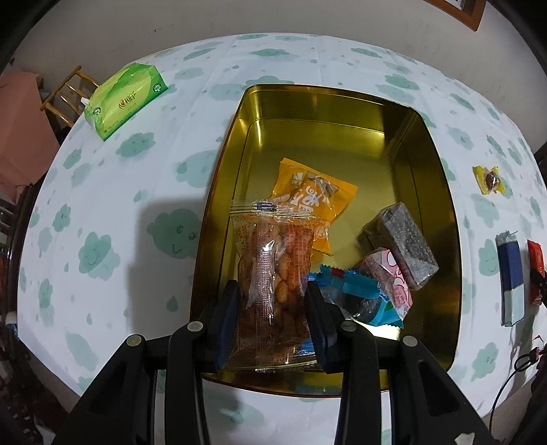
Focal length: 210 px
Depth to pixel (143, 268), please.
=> Pixel (143, 268) sits about 6.5 in away.
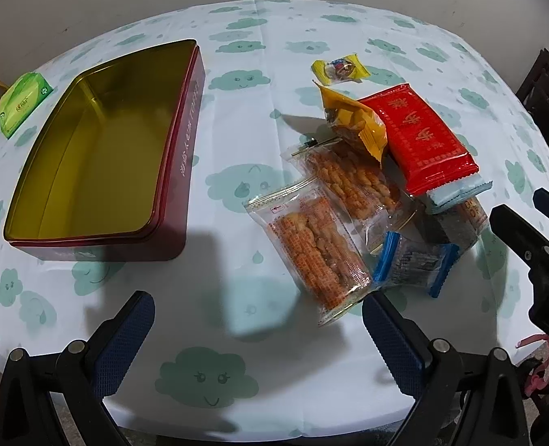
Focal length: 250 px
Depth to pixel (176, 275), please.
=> Pixel (176, 275) sits about 6.4 in away.
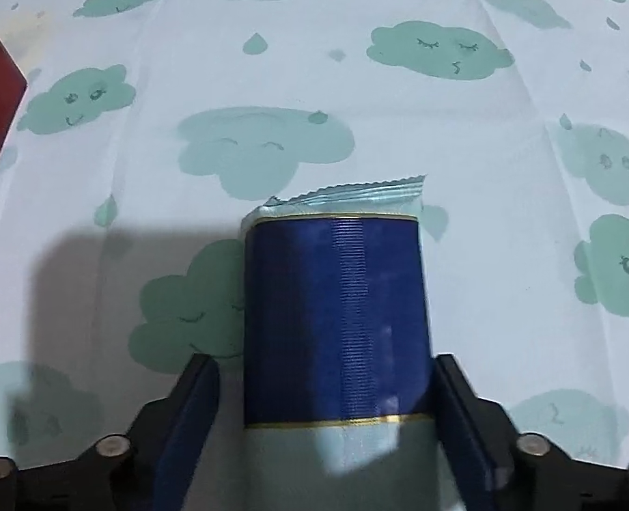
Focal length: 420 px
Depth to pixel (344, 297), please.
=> Pixel (344, 297) sits about 4.2 in away.
